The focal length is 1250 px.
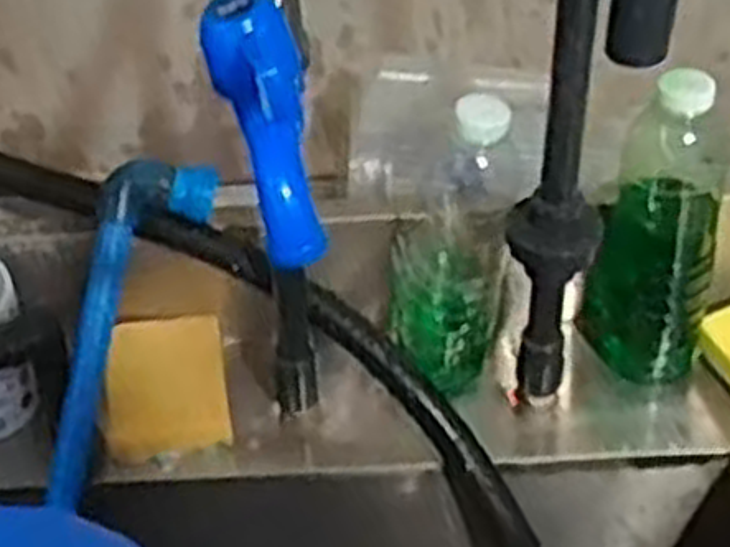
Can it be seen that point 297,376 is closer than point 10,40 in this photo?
Yes

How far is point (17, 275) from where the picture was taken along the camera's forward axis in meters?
0.788

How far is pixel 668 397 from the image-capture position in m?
0.817

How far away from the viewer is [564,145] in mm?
655

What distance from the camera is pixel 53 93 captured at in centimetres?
87.8

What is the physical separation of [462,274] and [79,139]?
0.312 metres

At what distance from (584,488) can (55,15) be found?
471mm

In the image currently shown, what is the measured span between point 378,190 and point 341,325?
0.341 ft

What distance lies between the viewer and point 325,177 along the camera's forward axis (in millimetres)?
923

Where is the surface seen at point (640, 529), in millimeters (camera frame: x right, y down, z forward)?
(176, 164, 815)

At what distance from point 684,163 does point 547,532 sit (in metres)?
0.278

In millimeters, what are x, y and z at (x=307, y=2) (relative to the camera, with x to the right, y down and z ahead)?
(-39, -184, 843)

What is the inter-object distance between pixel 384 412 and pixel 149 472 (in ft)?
0.494

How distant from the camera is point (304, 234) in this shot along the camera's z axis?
41.0 centimetres

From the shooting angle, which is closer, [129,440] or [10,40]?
[129,440]

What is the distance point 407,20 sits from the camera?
0.847m

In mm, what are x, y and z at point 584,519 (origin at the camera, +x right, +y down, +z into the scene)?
(144, 163, 837)

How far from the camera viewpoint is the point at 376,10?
0.842 m

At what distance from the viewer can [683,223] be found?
744mm

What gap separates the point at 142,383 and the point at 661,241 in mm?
326
